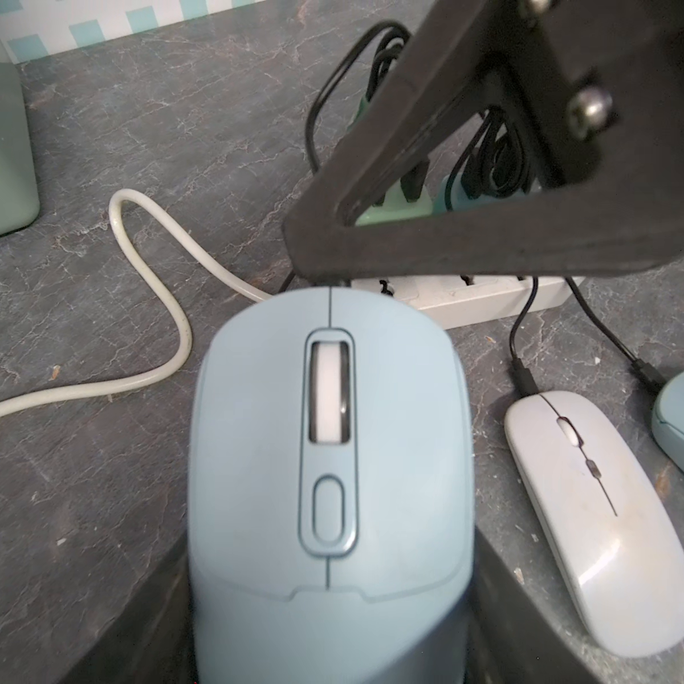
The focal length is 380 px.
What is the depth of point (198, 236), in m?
0.274
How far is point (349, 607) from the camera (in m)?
0.062
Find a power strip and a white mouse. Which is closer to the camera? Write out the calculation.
Power strip: at (459, 300), depth ≈ 21.6 cm
White mouse: at (607, 525), depth ≈ 17.1 cm
Compare the depths: 17.1 < 21.6
Closer to the camera: white mouse
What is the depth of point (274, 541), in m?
0.065
